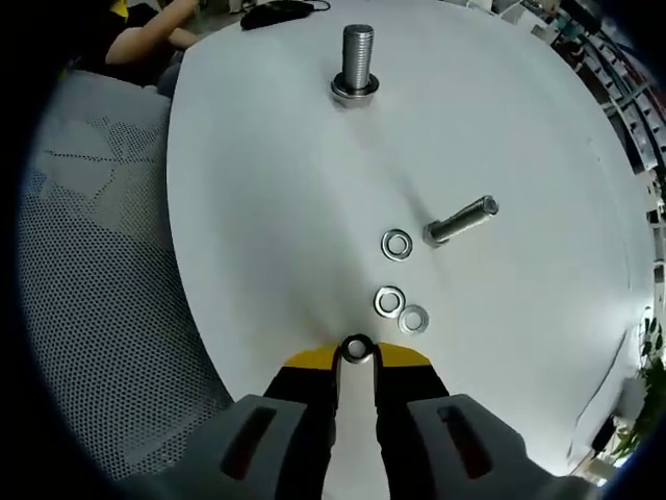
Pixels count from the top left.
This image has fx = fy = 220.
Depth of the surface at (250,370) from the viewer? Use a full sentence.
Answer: Along the camera's viewing axis, the surface at (250,370) is 0.124 metres out.
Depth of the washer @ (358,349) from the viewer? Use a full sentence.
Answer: Along the camera's viewing axis, the washer @ (358,349) is 0.126 metres out.
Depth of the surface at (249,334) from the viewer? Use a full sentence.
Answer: Along the camera's viewing axis, the surface at (249,334) is 0.127 metres out.
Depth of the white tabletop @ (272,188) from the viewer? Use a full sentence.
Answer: Along the camera's viewing axis, the white tabletop @ (272,188) is 0.141 metres out.
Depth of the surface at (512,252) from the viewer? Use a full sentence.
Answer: Along the camera's viewing axis, the surface at (512,252) is 0.138 metres out.
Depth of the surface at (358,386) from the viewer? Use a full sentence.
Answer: Along the camera's viewing axis, the surface at (358,386) is 0.124 metres out.
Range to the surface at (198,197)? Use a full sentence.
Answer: From where the picture was taken, the surface at (198,197) is about 0.139 metres away.
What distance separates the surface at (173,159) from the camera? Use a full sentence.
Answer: By my estimate, the surface at (173,159) is 0.144 metres from the camera.
